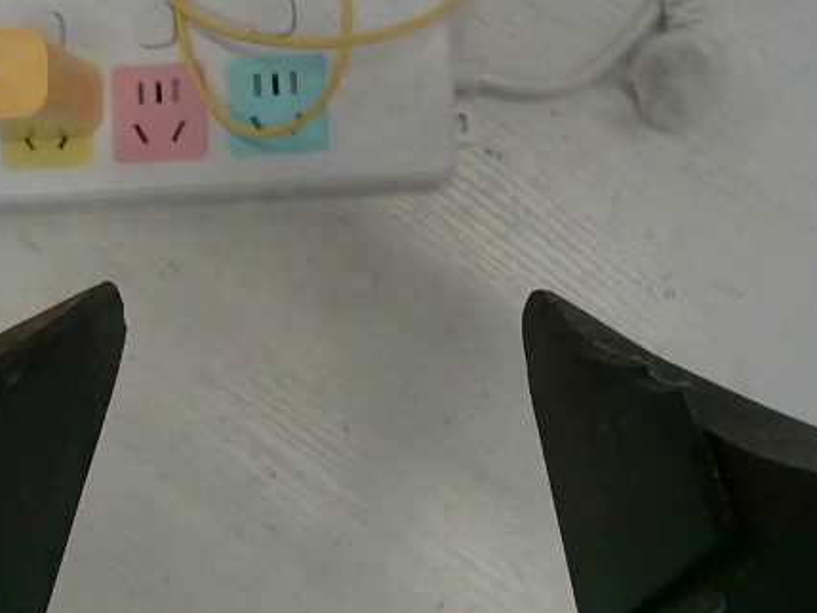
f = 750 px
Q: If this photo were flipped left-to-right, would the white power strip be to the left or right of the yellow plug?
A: left
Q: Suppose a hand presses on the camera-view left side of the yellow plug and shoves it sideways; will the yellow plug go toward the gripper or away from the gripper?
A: toward the gripper
